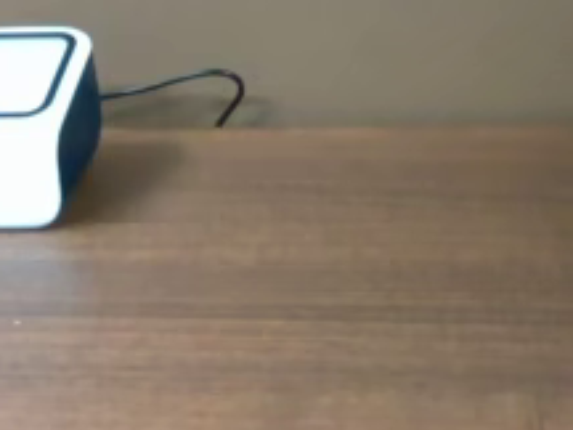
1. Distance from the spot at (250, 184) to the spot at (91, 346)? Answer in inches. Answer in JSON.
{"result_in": 6.6}
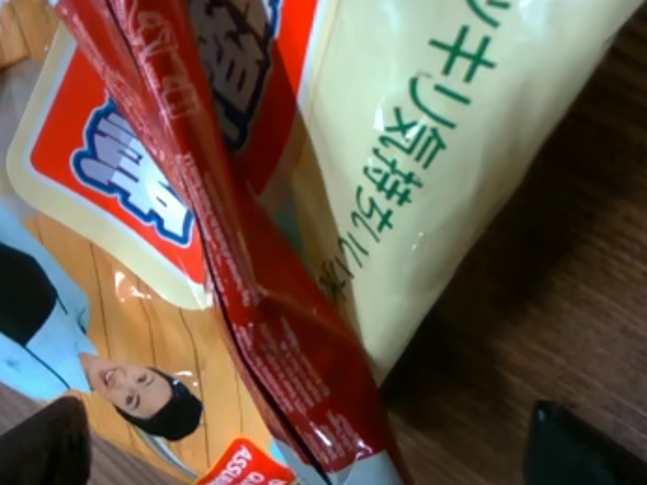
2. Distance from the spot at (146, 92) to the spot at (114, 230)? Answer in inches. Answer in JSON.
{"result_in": 1.4}
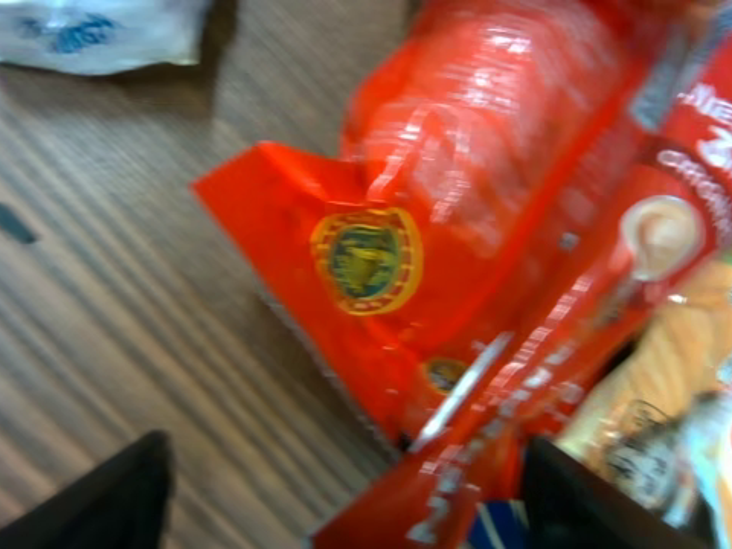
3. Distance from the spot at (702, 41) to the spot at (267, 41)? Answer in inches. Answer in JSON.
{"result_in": 4.1}
